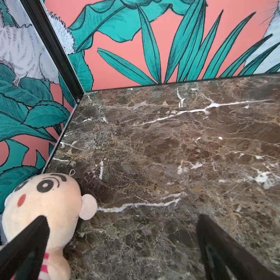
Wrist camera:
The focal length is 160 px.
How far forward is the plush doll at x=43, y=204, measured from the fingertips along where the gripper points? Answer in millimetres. Approx. 88 millimetres
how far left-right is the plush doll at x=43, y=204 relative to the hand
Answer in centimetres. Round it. 10 centimetres left
